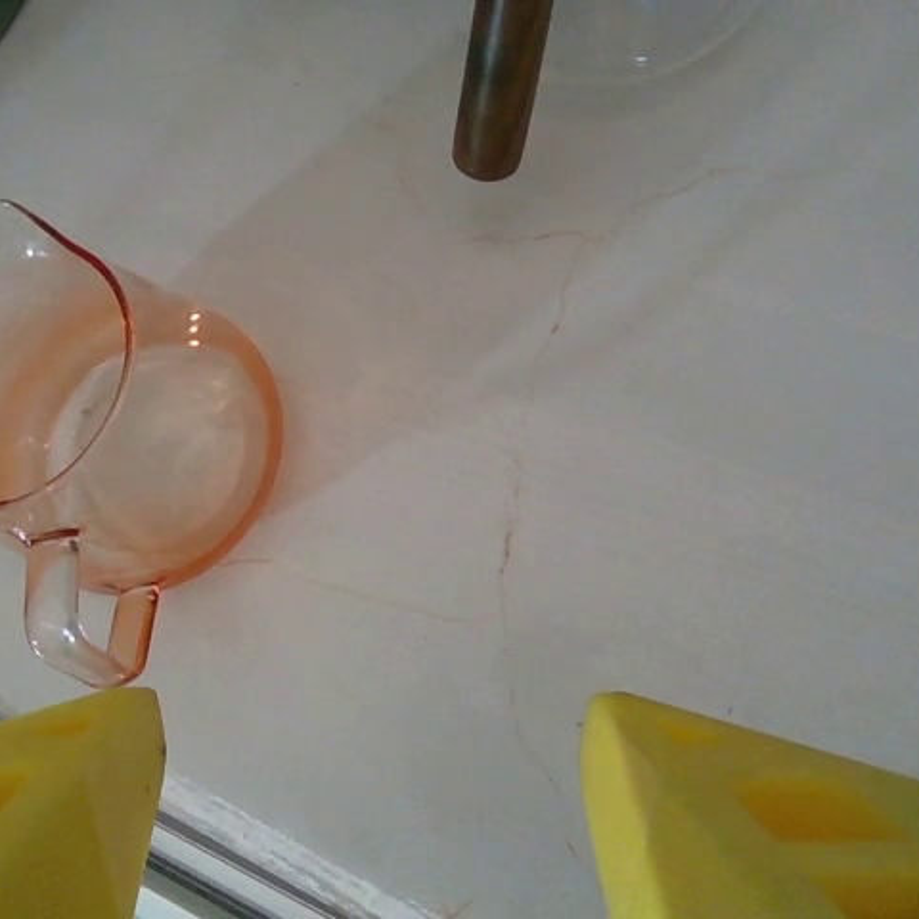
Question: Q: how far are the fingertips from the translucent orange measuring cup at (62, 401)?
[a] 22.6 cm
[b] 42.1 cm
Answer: a

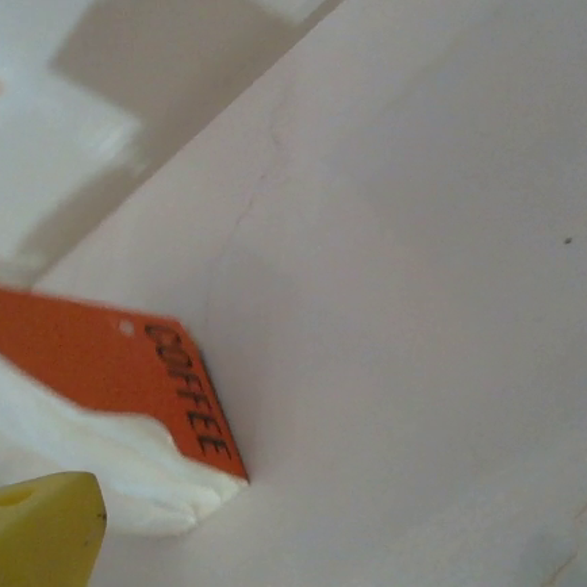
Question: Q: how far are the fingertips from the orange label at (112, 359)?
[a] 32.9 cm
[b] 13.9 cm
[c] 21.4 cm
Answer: c

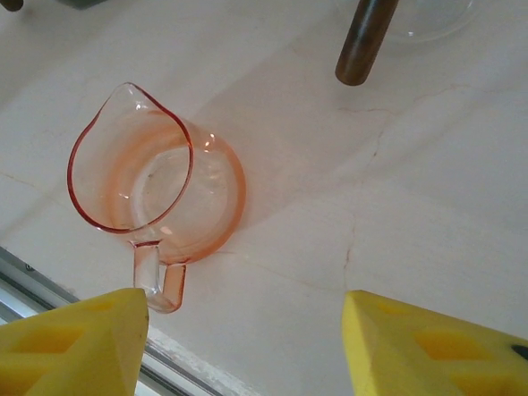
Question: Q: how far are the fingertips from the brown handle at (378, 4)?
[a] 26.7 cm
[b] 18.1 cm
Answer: b

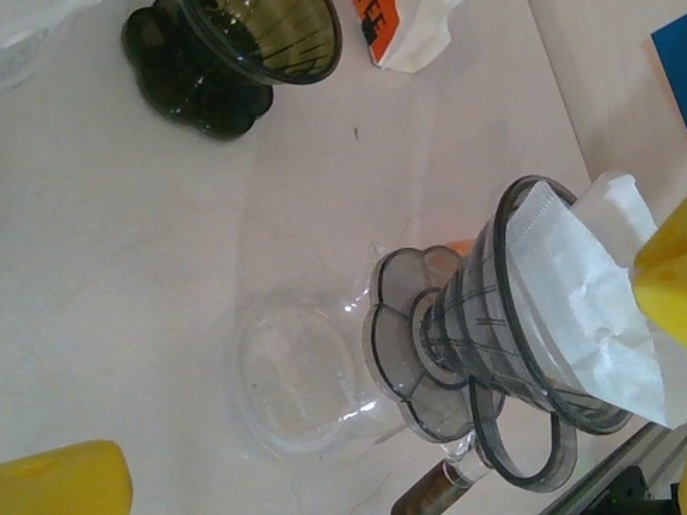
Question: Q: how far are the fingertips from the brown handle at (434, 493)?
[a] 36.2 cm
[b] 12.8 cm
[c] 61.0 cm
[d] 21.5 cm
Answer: d

